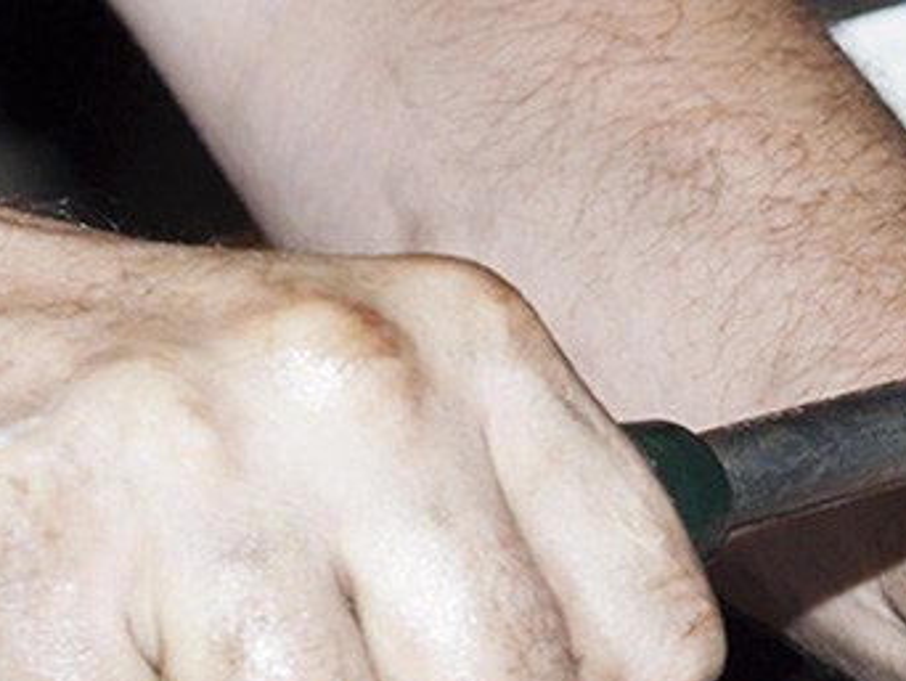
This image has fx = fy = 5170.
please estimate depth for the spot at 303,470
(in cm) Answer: Somewhere near 74.0cm.
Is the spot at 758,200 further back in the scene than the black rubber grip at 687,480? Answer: yep
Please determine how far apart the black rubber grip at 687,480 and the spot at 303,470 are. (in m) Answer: ~0.062m
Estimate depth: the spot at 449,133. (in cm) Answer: That's 104.6cm.
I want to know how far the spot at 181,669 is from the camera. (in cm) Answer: Close to 73.8cm.
